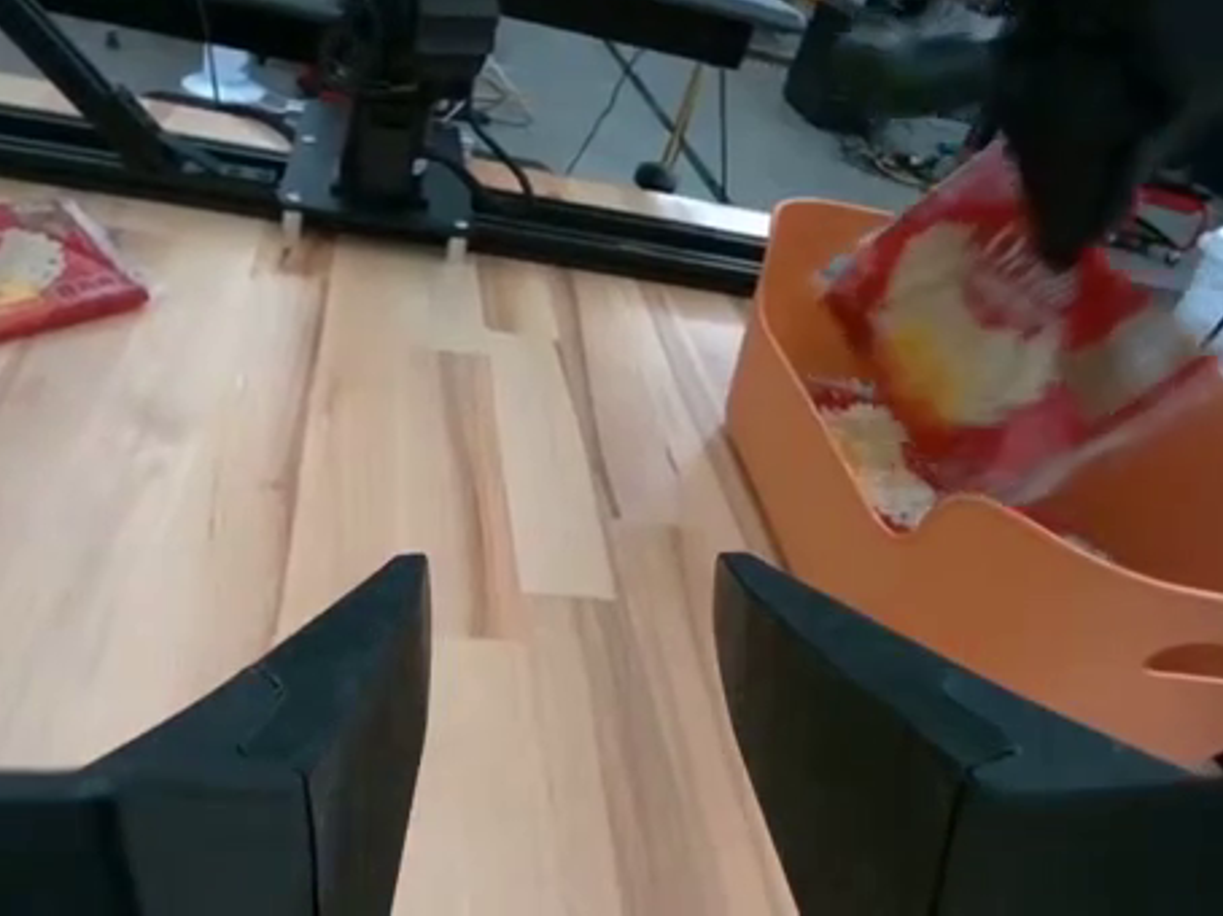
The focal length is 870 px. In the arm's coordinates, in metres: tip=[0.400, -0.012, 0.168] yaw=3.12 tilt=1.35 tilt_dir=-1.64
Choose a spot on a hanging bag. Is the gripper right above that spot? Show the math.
Hanging bag: at (995, 311)
Spot straight below the gripper: below the image
Offset right in the image ≈ 0.223 m
Offset up in the image ≈ 0.270 m
Image right, in the arm's axes = (cos(yaw), sin(yaw)) = (cos(3.12), sin(3.12)) = (-1.000, 0.022)
Image up, in the arm's axes = (-sin(yaw), cos(yaw)) = (-0.022, -1.000)
Move = offset right * image right + offset up * image up = 0.223 * (-1.000, 0.022) + 0.270 * (-0.022, -1.000) = (-0.229, -0.265) m
New position = tip + move = (0.400, -0.012) + (-0.229, -0.265) = (0.171, -0.277) m
Distance to move = sqrt((-0.229)^2 + (-0.265)^2) = 0.350 m
Lined up (within 0.02 m)? 0.350 >= 0.02, so no
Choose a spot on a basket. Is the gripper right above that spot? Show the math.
Basket: at (1046, 580)
Spot straight below the gripper: below the image
Offset right in the image ≈ 0.174 m
Offset up in the image ≈ 0.112 m
Image right, in the arm's axes = (cos(yaw), sin(yaw)) = (cos(3.12), sin(3.12)) = (-1.000, 0.022)
Image up, in the arm's axes = (-sin(yaw), cos(yaw)) = (-0.022, -1.000)
Move = offset right * image right + offset up * image up = 0.174 * (-1.000, 0.022) + 0.112 * (-0.022, -1.000) = (-0.176, -0.108) m
New position = tip + move = (0.400, -0.012) + (-0.176, -0.108) = (0.224, -0.120) m
Distance to move = sqrt((-0.176)^2 + (-0.108)^2) = 0.206 m
Lined up (within 0.02 m)? 0.206 >= 0.02, so no
